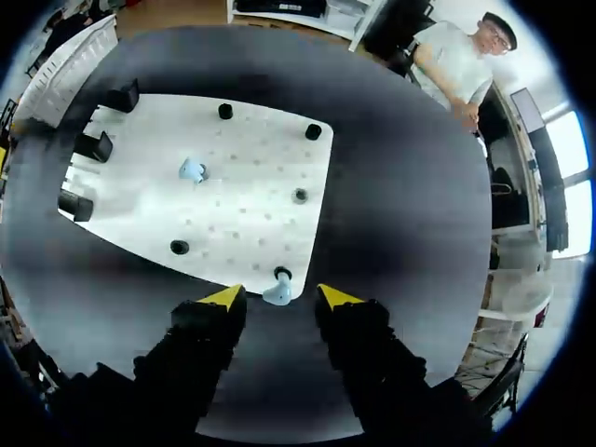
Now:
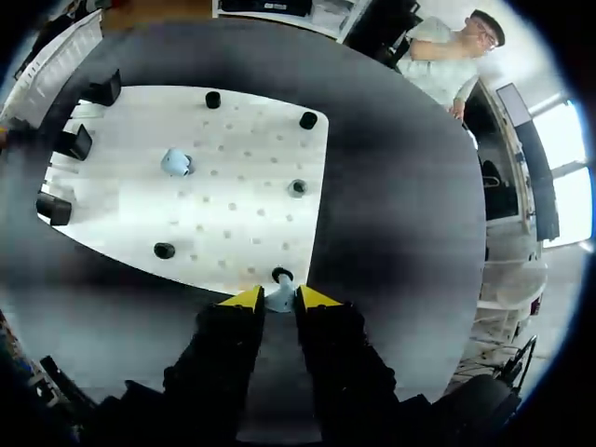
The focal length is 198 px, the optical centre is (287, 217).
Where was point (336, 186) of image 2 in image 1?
[338, 194]
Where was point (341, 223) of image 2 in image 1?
[341, 228]
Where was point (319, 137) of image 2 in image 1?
[323, 147]
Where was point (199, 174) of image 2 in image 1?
[212, 181]
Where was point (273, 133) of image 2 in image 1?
[280, 144]
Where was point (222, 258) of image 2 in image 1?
[230, 256]
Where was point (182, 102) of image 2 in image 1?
[196, 112]
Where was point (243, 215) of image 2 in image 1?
[251, 218]
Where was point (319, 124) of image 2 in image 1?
[324, 135]
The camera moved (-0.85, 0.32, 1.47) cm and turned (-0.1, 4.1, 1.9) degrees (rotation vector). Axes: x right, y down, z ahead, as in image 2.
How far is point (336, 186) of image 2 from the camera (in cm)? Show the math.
In image 1: (338, 194)
Lens distortion: small
Without the rotation = (338, 194) rotated by (0.1, -4.1, -1.9) degrees = (322, 193)
Shift in x = 322 - 336 = -14 px
Pixels from centre = 322 - 287 = 35 px
Depth = (focal length * move right - pixels from centre * move ahead) / shift = (198 * (-0.85) - 35 * 1.47) / (-14) = (-168.3 - 51.45) / (-14) = -219.75 / (-14) = 15.7 cm
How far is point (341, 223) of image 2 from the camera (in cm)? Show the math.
In image 1: (341, 228)
Lens distortion: small
Without the rotation = (341, 228) rotated by (0.1, -4.1, -1.9) degrees = (326, 226)
Shift in x = 326 - 341 = -15 px
Pixels from centre = 326 - 287 = 39 px
Depth = (focal length * move right - pixels from centre * move ahead) / shift = (198 * (-0.85) - 39 * 1.47) / (-15) = (-168.3 - 57.33) / (-15) = -225.63 / (-15) = 15.0 cm
